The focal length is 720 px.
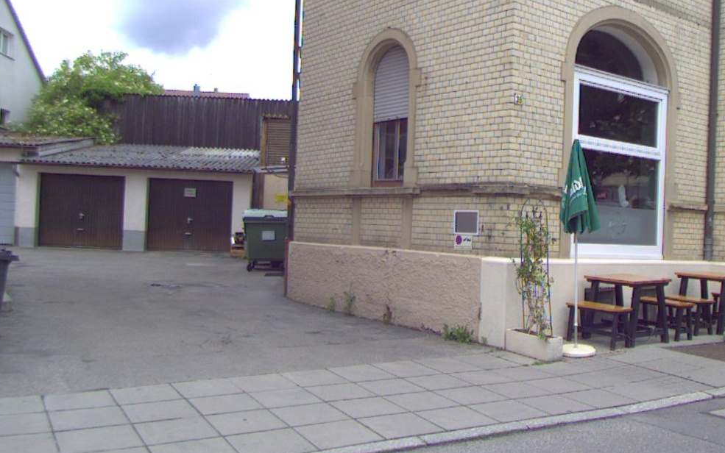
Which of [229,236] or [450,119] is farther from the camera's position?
[229,236]

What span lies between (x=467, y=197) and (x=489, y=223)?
49 cm

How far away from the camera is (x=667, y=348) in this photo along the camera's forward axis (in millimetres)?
8036

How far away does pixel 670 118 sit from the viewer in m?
10.5

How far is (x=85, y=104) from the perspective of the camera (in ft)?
90.8

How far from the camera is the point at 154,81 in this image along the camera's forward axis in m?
31.0

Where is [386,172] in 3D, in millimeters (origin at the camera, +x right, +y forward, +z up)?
(385, 11209, 804)

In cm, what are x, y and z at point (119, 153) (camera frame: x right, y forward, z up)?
(-761, 2309, 223)

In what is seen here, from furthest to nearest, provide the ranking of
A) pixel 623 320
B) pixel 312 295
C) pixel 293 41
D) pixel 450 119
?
1. pixel 293 41
2. pixel 312 295
3. pixel 450 119
4. pixel 623 320

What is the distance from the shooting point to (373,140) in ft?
35.7

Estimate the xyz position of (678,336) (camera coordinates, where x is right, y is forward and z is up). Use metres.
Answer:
(3.88, 8.74, -1.30)

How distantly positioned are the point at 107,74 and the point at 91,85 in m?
1.62

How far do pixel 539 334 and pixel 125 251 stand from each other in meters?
15.0

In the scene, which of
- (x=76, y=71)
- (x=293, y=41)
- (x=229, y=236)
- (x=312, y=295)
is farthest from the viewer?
(x=76, y=71)

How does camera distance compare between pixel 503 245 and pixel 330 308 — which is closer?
pixel 503 245

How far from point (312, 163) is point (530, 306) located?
489 cm

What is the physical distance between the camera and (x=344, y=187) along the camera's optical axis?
1097cm

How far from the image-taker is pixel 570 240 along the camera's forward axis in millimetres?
8024

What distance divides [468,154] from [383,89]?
231 cm

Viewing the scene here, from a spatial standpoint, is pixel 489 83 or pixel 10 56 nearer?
pixel 489 83

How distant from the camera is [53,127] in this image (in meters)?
27.0

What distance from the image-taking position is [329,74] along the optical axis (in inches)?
455

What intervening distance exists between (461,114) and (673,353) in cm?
367
